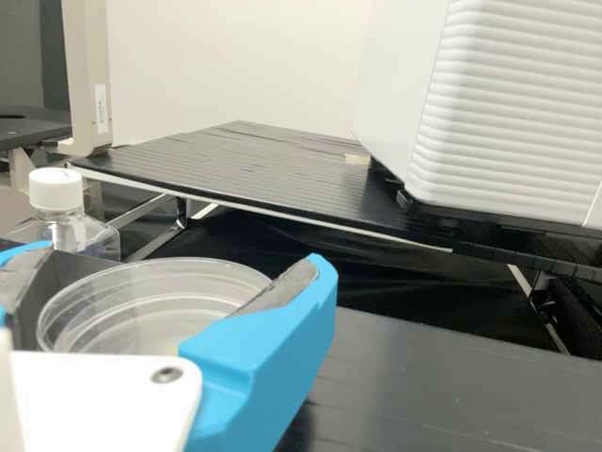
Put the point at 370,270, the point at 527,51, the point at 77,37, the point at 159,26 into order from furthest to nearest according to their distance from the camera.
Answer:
the point at 159,26
the point at 370,270
the point at 77,37
the point at 527,51

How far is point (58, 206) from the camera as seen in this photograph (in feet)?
1.04

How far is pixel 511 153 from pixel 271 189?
8.29 inches

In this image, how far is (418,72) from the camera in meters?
0.33

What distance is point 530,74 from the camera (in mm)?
257

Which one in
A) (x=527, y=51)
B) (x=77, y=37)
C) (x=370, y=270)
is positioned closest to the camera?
(x=527, y=51)

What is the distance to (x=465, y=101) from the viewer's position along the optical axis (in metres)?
0.27

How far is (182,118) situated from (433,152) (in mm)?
770

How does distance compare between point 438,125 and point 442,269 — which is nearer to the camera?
point 438,125

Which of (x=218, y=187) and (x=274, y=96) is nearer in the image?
(x=218, y=187)

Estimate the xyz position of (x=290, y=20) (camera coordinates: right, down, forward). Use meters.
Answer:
(-0.021, -0.401, 0.834)

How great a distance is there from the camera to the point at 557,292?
481 millimetres

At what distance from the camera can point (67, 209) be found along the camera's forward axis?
32.2cm

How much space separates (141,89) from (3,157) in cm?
62.8

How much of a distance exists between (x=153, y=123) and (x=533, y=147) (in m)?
0.85

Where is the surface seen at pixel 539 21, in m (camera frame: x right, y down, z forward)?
(0.139, -0.119, 0.247)

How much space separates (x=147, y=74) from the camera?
923 mm

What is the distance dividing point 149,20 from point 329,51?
382mm

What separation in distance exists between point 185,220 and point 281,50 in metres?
0.47

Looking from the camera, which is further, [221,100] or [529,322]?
[221,100]

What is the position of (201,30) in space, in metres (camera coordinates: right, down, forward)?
(-0.202, -0.397, 0.871)

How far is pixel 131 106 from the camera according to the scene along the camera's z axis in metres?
0.95

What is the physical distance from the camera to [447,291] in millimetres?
499
